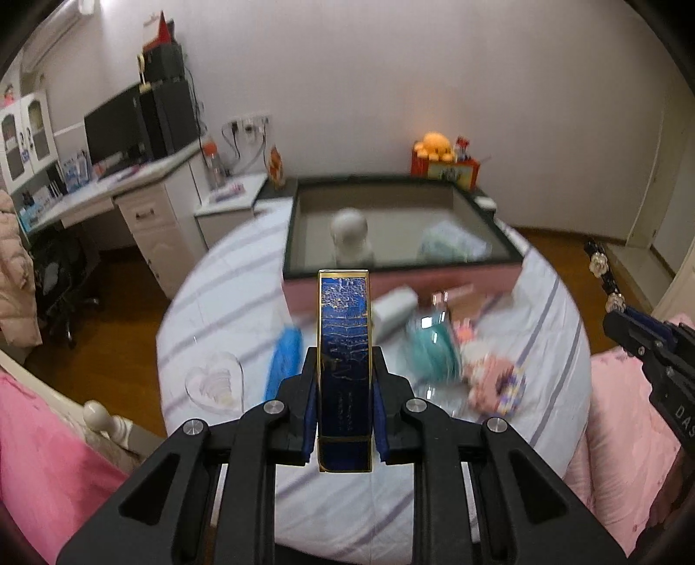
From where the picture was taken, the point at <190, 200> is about 106.5 centimetres away.
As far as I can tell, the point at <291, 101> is 109.4 centimetres from the camera.
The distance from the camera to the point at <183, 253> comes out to 108.3 centimetres.
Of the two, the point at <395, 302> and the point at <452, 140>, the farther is the point at <452, 140>.
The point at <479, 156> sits 129.0 centimetres from the camera.
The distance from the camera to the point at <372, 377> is 9.5 centimetres.
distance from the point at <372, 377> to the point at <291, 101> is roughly 140.6 centimetres
